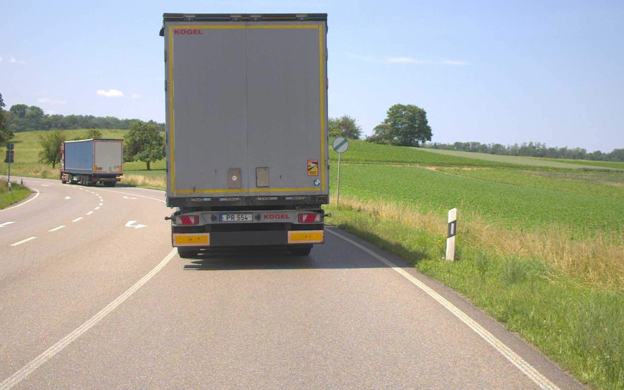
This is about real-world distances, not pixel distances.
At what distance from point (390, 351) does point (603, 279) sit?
5067 mm

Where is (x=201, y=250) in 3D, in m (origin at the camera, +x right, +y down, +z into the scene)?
(-1.88, 0.95, 19.29)

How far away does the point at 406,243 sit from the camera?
72.4 feet

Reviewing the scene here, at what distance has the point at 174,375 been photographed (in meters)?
8.56

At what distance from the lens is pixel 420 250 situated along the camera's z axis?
2111 cm

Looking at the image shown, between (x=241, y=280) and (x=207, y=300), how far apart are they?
2606 millimetres

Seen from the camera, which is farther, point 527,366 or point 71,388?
point 527,366

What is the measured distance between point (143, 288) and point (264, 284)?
66.9 inches

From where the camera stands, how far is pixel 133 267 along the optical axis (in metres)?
18.4

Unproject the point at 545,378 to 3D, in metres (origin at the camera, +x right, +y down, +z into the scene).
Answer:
(1.77, 1.38, 8.59)

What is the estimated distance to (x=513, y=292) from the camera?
1439 centimetres

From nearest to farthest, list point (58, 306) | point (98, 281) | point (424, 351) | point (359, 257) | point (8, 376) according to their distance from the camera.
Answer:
point (8, 376), point (424, 351), point (58, 306), point (98, 281), point (359, 257)

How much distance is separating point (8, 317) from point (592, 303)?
626cm

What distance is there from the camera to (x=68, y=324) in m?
11.5

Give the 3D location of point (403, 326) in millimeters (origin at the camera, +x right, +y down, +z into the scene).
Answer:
(935, 1332, 11532)

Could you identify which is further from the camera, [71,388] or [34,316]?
[34,316]

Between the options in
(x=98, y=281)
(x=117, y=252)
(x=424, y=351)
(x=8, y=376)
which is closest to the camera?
(x=8, y=376)

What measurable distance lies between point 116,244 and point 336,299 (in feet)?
37.0

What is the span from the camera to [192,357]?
9534 millimetres

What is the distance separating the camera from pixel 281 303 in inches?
525

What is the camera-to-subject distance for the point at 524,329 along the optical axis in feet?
35.9

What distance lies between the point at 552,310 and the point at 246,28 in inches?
272
